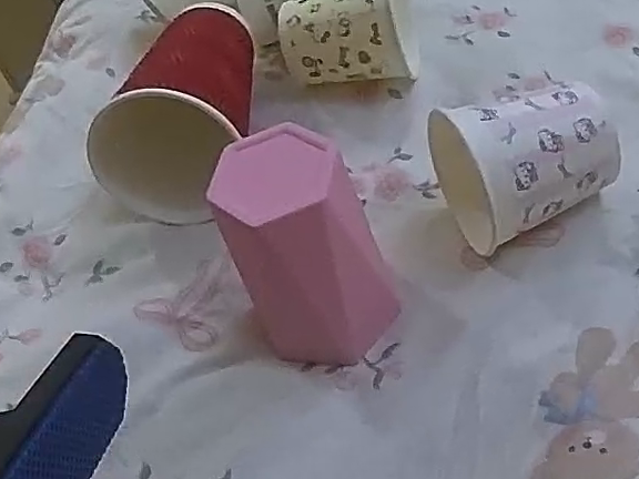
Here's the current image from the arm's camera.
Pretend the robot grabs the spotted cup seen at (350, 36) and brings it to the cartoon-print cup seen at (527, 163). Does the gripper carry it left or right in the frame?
right
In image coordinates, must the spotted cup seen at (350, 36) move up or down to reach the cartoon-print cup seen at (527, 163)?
down
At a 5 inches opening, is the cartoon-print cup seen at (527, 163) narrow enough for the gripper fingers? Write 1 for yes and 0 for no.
1
